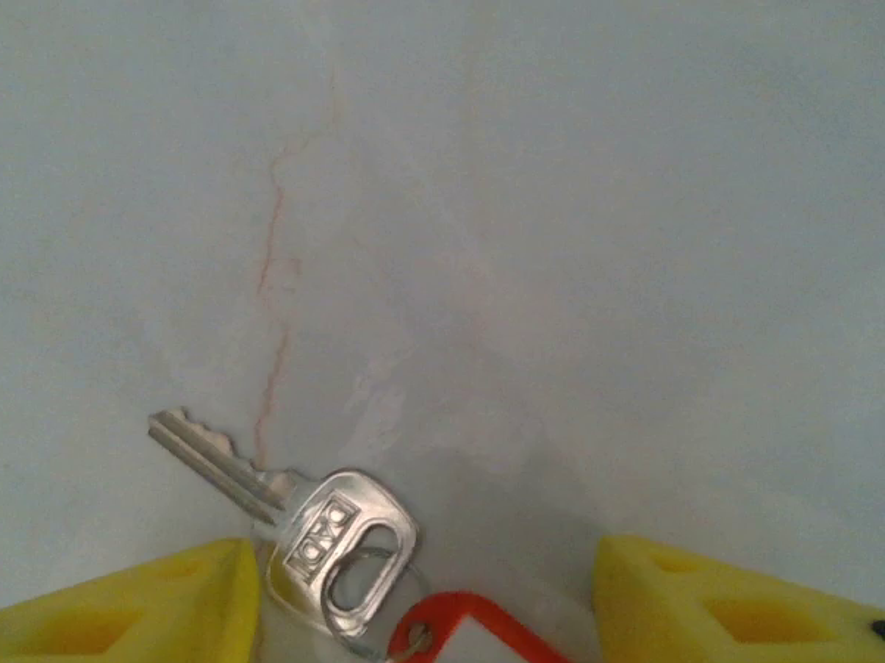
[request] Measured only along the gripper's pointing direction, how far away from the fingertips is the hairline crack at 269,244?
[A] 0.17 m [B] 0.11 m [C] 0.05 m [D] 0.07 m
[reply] C
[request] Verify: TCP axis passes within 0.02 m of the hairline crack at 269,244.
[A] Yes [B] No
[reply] B
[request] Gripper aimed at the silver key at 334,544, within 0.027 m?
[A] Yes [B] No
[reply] A
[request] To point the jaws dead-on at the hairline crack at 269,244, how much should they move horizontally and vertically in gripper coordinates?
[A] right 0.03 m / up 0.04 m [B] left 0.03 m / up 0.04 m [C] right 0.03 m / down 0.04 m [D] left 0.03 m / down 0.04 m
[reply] B
